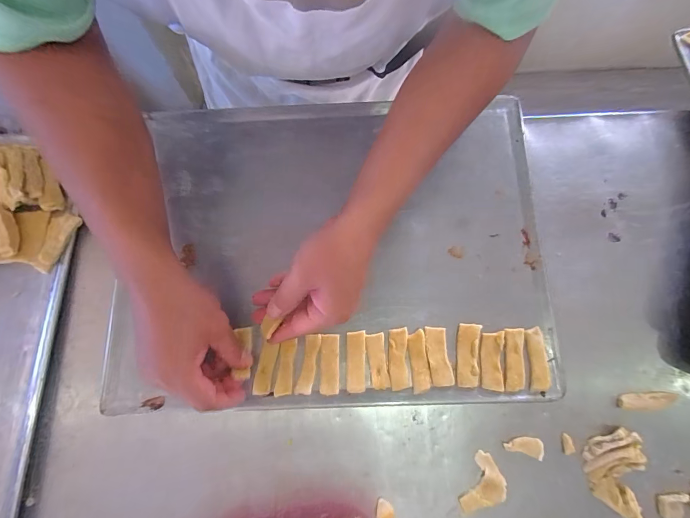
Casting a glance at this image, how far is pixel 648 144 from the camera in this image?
0.40 meters

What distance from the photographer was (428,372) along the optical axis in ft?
1.12

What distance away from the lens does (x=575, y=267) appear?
0.37 metres

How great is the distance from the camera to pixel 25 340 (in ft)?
1.17

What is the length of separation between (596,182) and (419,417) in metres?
0.33

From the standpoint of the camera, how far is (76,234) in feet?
1.24

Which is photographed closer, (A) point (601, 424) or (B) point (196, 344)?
(B) point (196, 344)

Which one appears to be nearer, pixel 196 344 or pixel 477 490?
pixel 196 344

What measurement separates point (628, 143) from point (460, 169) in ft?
0.66

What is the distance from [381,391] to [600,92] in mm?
1505

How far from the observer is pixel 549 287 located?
361 millimetres

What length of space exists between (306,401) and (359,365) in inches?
2.45

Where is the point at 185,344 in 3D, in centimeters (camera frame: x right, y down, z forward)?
(-12.8, 6.9, 28.1)

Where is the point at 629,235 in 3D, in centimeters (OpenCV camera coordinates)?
(30.4, -2.5, 37.5)

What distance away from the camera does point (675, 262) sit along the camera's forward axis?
1.200 feet

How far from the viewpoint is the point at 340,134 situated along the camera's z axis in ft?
1.33

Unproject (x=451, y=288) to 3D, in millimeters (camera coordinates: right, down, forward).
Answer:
(111, 31, 366)

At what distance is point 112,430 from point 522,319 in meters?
0.42

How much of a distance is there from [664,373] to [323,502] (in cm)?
35.3

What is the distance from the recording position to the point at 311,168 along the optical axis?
1.339 feet

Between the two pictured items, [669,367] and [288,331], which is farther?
[669,367]
